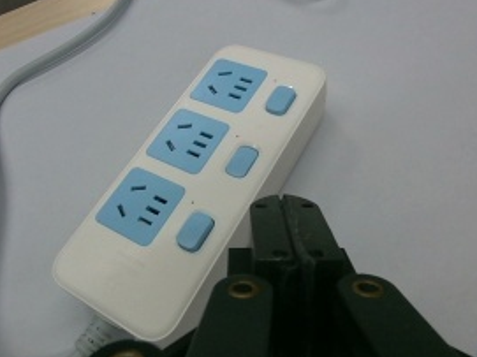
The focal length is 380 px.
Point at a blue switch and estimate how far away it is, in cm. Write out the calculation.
Pixel: (196, 229)
Edge pixels: (184, 248), (205, 214)
Apparent span = sqrt((205 - 184)^2 + (248 - 214)^2) = 40 px
Actual span ≈ 1.8 cm
Distance = focal length * actual span / apparent span = 380 * 1.8 / 40 = 17.1 cm
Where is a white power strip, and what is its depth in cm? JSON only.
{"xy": [141, 254], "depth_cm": 17.2}
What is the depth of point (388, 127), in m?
0.223
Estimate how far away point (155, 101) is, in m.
0.261
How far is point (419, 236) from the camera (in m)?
0.188
